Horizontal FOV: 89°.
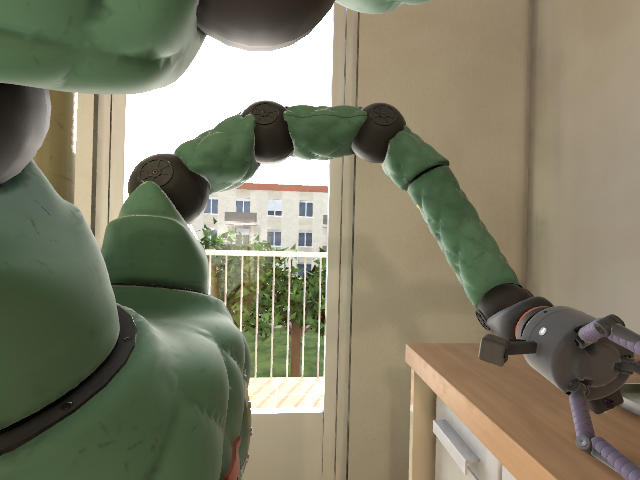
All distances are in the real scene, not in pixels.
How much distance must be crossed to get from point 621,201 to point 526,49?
69.6 cm

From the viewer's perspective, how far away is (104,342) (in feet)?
0.696

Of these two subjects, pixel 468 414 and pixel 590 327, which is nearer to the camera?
pixel 590 327

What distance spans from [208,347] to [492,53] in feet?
4.580

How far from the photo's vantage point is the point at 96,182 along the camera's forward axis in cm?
109.1

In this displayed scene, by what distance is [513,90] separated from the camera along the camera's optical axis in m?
1.202

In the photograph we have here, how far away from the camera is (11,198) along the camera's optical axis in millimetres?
182

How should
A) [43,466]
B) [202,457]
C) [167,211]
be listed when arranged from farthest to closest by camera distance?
[167,211], [202,457], [43,466]

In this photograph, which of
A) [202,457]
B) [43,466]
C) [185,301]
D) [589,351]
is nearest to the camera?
[43,466]

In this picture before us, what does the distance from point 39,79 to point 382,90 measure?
3.837 ft

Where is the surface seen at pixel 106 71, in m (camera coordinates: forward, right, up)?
(0.147, -0.097, 0.076)

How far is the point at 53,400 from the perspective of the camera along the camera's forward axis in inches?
7.14

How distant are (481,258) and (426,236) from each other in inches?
28.61

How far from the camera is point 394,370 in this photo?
1163 mm

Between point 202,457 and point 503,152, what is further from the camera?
point 503,152

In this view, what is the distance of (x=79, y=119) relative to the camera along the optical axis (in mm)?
1066

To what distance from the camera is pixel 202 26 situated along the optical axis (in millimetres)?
176

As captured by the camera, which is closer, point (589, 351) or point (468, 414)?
point (589, 351)

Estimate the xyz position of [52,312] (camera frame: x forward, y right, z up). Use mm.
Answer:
(174, -143, -39)

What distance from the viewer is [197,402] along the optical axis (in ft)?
0.824

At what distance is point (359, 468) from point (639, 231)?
111.5cm

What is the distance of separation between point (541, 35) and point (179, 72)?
1454mm

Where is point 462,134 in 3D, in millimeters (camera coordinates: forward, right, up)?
(1184, 519, 384)
